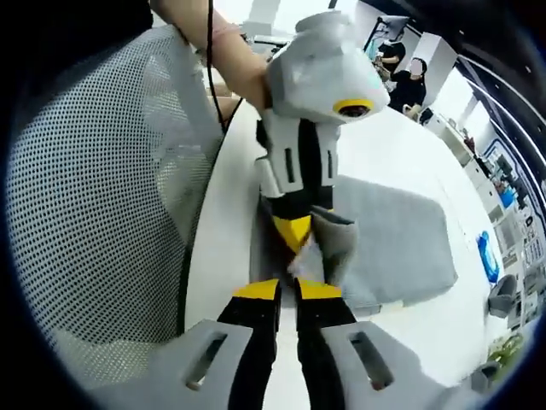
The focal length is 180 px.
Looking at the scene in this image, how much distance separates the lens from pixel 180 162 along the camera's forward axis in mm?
175

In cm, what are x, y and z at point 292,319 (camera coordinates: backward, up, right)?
(-13.9, -10.9, 0.9)

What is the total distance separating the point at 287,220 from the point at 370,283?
12.8 centimetres

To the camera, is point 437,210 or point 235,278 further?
point 437,210

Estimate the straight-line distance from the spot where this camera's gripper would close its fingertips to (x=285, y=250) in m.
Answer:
0.051

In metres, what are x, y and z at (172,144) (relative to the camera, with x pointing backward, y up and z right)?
(-0.161, 0.059, -0.117)

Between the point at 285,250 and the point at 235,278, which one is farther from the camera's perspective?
the point at 285,250

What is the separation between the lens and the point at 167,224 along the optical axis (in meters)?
0.153

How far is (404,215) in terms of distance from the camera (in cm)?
25.0

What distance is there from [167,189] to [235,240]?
0.088 meters

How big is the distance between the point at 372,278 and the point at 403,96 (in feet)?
7.995

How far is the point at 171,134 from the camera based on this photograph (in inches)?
6.15

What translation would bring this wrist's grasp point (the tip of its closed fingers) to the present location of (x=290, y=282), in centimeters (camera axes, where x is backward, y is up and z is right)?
(-3.2, -2.3, -0.4)

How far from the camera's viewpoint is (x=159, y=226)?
0.461ft

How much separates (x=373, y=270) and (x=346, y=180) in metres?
0.136

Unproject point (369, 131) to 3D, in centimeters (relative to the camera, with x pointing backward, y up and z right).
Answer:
(-40.9, 18.0, 22.8)

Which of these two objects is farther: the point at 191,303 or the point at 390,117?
the point at 390,117

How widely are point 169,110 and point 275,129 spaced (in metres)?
0.126

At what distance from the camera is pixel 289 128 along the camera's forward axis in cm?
12.9

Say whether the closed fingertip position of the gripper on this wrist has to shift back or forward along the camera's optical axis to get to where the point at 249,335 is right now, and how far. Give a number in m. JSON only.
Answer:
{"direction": "back", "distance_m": 0.077}

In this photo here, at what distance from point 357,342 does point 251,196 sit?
18.4 cm

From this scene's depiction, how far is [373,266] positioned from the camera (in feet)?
0.609

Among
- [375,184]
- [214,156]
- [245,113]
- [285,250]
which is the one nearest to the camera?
[285,250]

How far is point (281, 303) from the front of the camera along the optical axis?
146 millimetres

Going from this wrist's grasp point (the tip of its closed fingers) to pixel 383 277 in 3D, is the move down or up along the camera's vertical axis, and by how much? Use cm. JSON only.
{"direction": "down", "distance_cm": 3.8}

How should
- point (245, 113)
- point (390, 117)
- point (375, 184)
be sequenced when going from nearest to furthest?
1. point (375, 184)
2. point (245, 113)
3. point (390, 117)

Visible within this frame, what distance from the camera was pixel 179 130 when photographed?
0.169 m
